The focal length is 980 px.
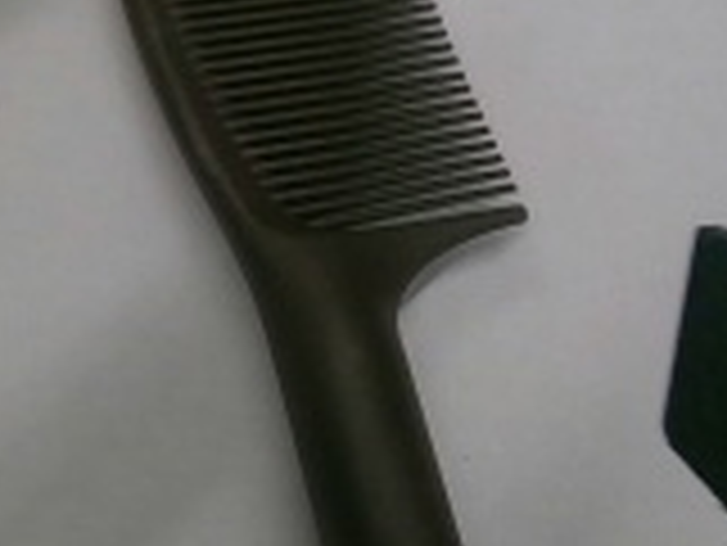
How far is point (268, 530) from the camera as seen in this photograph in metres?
0.144

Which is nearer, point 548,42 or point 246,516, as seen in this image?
point 246,516

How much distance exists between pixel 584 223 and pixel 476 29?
3.8cm

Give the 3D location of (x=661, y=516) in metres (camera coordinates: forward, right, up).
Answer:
(0.158, 0.044, -0.037)

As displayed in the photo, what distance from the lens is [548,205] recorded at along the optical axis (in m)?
0.167

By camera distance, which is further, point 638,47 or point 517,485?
point 638,47

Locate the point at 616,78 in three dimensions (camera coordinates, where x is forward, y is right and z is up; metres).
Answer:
(0.176, 0.042, 0.033)

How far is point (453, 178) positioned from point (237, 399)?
50mm

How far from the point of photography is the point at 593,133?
0.172m

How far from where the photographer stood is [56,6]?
157mm

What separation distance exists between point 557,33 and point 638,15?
0.016m

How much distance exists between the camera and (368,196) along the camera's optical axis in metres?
0.153

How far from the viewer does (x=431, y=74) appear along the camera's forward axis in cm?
16.6

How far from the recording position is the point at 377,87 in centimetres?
16.1

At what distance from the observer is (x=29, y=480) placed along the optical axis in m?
0.138

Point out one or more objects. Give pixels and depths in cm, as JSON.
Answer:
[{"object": "long handle", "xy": [399, 489], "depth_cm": 13.9}]

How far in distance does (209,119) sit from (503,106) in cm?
5.1

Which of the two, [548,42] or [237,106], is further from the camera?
[548,42]
